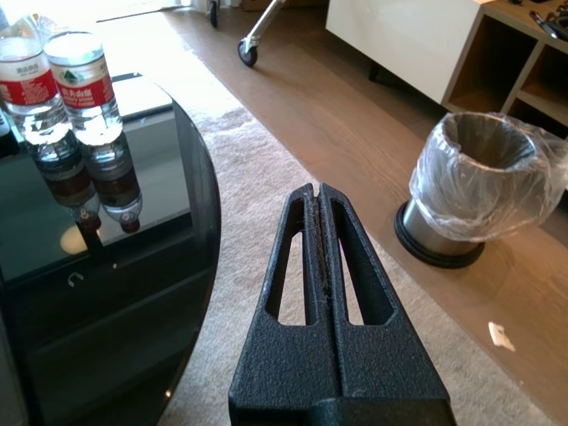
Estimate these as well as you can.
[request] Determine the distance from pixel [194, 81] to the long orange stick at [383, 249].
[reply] I don't see any long orange stick in this image.
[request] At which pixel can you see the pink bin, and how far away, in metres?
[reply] I can't see the pink bin here.
